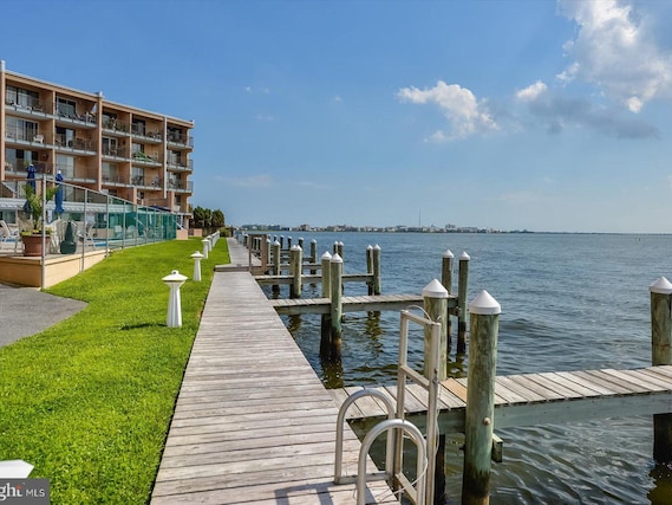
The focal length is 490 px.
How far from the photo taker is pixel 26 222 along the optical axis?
14.3m

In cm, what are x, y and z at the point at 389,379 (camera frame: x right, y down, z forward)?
(117, 278, 1073)

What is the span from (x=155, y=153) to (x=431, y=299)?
53.5 metres

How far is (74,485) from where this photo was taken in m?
3.51

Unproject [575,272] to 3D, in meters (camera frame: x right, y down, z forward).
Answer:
(20.27, 1.70, 40.93)

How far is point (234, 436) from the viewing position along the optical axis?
4.28 m

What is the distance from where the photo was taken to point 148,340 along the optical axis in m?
7.63

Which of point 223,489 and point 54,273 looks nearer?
point 223,489

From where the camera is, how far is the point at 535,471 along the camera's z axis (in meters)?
6.55

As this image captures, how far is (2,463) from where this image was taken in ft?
7.14

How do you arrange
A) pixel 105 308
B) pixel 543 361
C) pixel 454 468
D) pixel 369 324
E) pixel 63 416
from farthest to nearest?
pixel 369 324
pixel 543 361
pixel 105 308
pixel 454 468
pixel 63 416

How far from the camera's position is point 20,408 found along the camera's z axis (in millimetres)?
4886

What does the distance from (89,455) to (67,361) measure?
3079 millimetres

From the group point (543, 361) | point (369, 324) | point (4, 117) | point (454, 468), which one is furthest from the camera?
point (4, 117)

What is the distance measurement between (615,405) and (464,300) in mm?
8310

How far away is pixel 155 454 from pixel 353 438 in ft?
5.40

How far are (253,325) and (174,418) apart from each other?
4447 mm

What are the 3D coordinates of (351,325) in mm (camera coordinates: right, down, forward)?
(530, 2493, 16649)

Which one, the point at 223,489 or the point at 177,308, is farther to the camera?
the point at 177,308

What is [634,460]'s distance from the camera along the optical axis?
6.94m

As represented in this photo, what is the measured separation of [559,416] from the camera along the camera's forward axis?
5.62m

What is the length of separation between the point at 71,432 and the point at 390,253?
215ft

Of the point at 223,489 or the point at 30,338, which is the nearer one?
the point at 223,489
